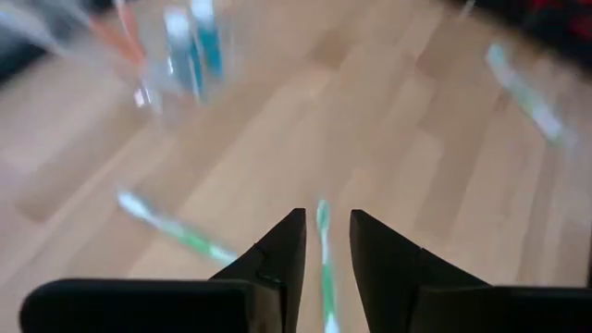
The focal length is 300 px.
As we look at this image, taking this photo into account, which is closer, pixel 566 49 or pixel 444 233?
pixel 444 233

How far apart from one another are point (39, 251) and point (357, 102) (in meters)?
0.392

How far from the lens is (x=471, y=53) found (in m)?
0.499

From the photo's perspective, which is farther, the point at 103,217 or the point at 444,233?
the point at 444,233

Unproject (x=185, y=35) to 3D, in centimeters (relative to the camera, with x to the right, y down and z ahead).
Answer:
(-11.0, -13.0, 28.9)

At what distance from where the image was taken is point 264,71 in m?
0.404

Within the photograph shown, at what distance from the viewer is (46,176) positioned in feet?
0.999

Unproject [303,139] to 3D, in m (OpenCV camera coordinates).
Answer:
(0.006, -0.038, 0.378)

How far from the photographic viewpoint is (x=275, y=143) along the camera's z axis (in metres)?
0.368

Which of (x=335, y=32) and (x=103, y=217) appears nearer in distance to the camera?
(x=103, y=217)

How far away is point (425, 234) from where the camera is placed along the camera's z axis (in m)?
0.361

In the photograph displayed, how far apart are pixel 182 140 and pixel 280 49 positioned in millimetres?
191

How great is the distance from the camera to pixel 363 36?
1.526ft

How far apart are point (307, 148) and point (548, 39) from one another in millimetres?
508

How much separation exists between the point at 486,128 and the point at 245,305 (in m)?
0.504

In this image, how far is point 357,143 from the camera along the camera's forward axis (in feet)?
1.279

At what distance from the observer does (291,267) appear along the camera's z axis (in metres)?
0.066
